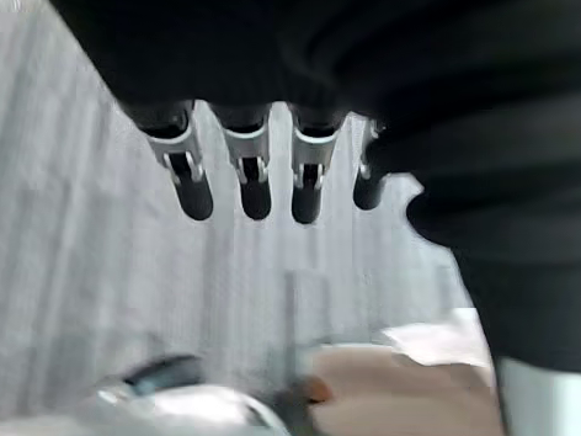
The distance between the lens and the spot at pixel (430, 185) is 7 centimetres.
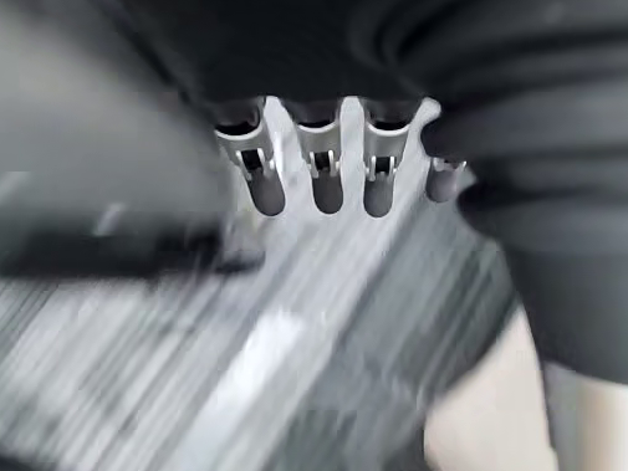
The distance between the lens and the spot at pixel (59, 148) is 20 centimetres.
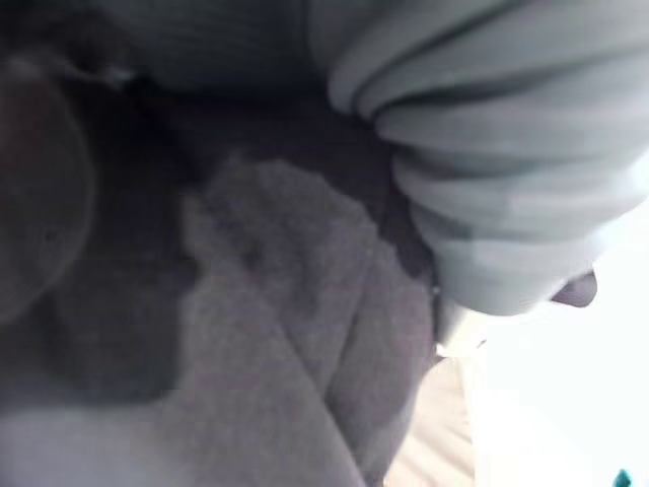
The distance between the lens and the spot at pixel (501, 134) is 9 centimetres.
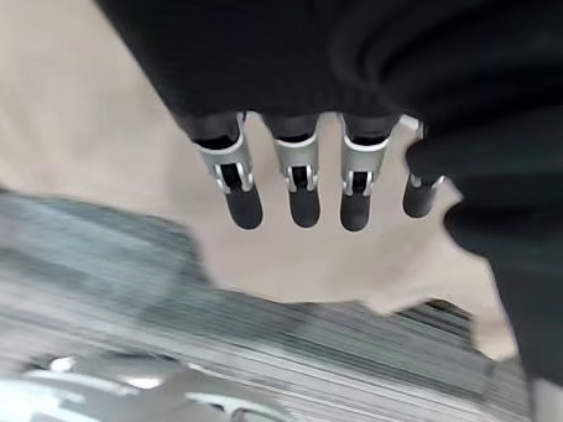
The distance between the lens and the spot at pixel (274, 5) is 7 centimetres.
